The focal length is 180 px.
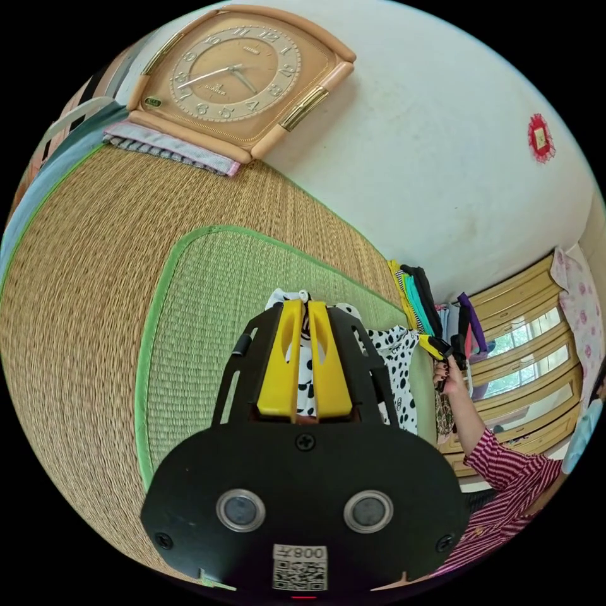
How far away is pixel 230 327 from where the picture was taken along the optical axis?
22.2 centimetres

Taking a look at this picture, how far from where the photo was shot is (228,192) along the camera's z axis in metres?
0.289

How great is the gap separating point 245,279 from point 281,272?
0.075 meters

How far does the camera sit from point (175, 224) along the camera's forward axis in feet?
0.670

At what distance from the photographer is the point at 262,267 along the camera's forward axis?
0.949 feet

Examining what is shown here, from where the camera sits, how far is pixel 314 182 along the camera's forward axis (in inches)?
18.01

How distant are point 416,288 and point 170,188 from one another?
920 millimetres

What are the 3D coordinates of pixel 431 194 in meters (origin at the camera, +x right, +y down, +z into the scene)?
(0.450, -0.406, 0.458)

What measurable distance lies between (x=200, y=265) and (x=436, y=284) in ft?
4.538

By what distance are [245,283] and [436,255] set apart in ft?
3.223

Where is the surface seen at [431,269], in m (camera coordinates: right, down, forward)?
(0.761, -0.237, 0.899)

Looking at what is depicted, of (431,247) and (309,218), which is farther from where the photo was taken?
(431,247)

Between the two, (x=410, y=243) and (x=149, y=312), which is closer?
(x=149, y=312)

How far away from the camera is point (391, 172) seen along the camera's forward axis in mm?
410

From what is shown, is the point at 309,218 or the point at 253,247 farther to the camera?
the point at 309,218

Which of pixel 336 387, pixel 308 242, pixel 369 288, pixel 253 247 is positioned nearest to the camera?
pixel 336 387

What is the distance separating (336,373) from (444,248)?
40.10 inches

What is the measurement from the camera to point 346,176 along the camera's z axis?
43.6cm

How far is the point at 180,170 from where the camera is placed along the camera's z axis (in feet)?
0.739

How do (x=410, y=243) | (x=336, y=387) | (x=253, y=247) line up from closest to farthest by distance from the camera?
(x=336, y=387), (x=253, y=247), (x=410, y=243)

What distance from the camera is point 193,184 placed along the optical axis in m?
0.240

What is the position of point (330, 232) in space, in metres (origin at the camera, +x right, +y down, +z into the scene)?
(0.073, -0.223, 0.493)

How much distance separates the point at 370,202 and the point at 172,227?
1.909 ft
